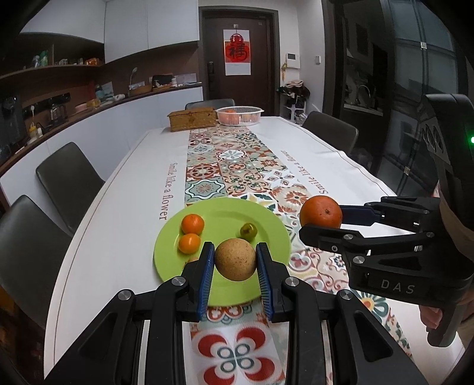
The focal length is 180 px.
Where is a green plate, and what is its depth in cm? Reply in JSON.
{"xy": [275, 237], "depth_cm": 29.3}
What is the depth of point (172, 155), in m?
0.634
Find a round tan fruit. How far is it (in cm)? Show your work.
Position in the image: (235, 259)
Edges: (235, 237), (235, 281)
Size in the image = 281 − 237 = 44 px
True size ≈ 2.9 cm
Depth = focal length × true size / size in the image = 180 × 2.9 / 44 = 11.9 cm
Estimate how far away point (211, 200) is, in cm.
37.3
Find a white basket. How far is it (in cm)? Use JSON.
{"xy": [239, 115], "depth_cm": 86.8}
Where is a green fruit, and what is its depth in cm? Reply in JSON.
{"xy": [248, 230], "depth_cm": 29.1}
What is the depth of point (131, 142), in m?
1.713
